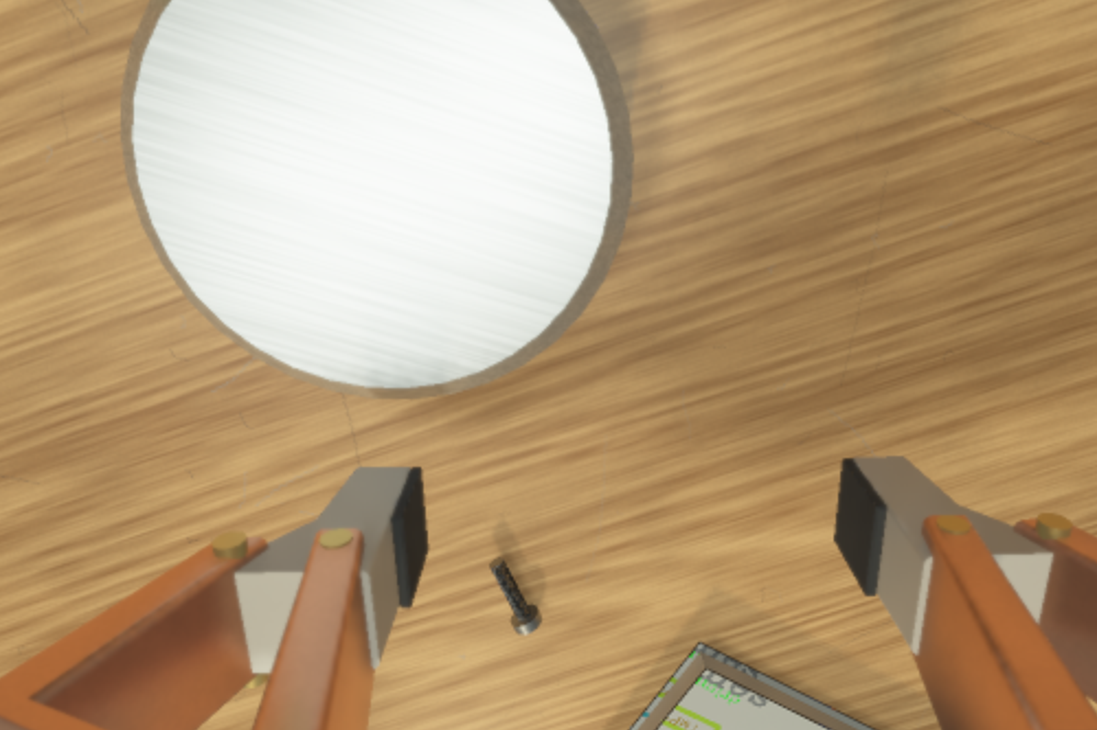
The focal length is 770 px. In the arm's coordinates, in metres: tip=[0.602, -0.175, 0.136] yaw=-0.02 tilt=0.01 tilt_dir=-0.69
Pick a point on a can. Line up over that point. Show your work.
Can: pixel (376, 141)
Going straight down, the gripper lands at: (617, 408)
Gap right in the image ≈ -0.041 m
Gap up in the image ≈ 0.064 m
Image right, in the arm's axes = (cos(yaw), sin(yaw)) = (cos(-0.02), sin(-0.02)) = (1.000, -0.020)
Image up, in the arm's axes = (-sin(yaw), cos(yaw)) = (0.020, 1.000)
Move = gap right × image right + gap up × image up = -0.041 × (1.000, -0.020) + 0.064 × (0.020, 1.000) = (-0.040, 0.065) m
Goal = tip + move = (0.602, -0.175) + (-0.040, 0.065) = (0.562, -0.110) m
Distance to move = √((-0.040)² + 0.065²) = 0.076 m
Lined up already (within 0.02 m)? 0.076 ≥ 0.02, so no
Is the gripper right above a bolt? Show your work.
Bolt: pixel (516, 599)
Going straight down, the gripper lands at: (617, 408)
Gap right in the image ≈ -0.025 m
Gap up in the image ≈ -0.049 m
Image right, in the arm's axes = (cos(yaw), sin(yaw)) = (cos(-0.02), sin(-0.02)) = (1.000, -0.020)
Image up, in the arm's axes = (-sin(yaw), cos(yaw)) = (0.020, 1.000)
Move = gap right × image right + gap up × image up = -0.025 × (1.000, -0.020) + (-0.049) × (0.020, 1.000) = (-0.026, -0.049) m
Goal = tip + move = (0.602, -0.175) + (-0.026, -0.049) = (0.576, -0.224) m
Distance to move = √((-0.026)² + (-0.049)²) = 0.055 m
Lined up (within 0.02 m)? 0.055 ≥ 0.02, so no
